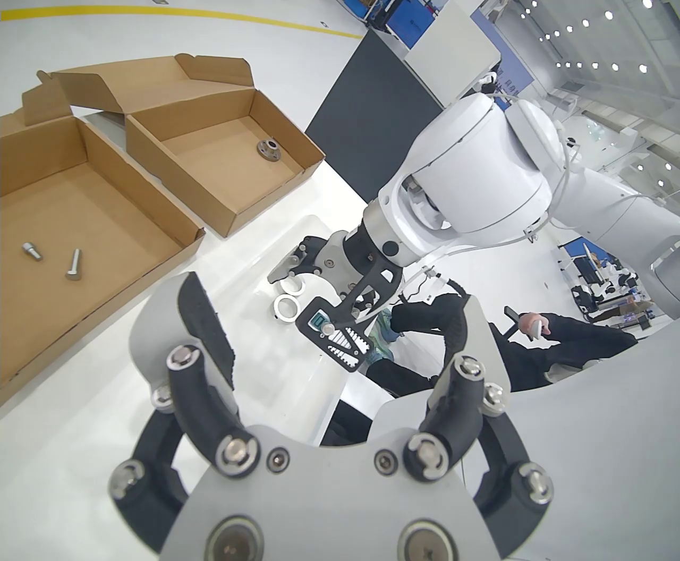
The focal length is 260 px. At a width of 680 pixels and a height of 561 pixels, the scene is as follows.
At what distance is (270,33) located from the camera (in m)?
2.410

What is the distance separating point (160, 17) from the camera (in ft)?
5.072

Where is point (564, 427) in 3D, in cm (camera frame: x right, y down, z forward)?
(27.0, 16.7, 27.3)

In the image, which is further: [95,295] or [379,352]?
[379,352]

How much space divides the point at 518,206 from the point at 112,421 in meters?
0.429

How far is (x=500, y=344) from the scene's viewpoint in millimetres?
1086

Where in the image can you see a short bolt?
(31, 251)

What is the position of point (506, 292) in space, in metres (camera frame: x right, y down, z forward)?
(2.326, 0.112, 3.321)

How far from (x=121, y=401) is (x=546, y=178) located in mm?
457

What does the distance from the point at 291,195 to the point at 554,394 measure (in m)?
0.571

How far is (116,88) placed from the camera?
1.507ft

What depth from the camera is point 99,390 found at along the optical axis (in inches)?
10.30

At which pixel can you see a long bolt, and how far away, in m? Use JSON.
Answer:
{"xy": [74, 268], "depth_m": 0.283}

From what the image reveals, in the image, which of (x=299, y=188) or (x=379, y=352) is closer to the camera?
(x=299, y=188)

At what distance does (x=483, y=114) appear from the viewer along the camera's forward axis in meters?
0.160

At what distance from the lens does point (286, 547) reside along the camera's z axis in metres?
0.044

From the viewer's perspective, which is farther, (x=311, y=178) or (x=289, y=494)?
(x=311, y=178)

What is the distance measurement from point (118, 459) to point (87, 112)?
1.726 feet

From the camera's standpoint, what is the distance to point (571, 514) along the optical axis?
211 millimetres
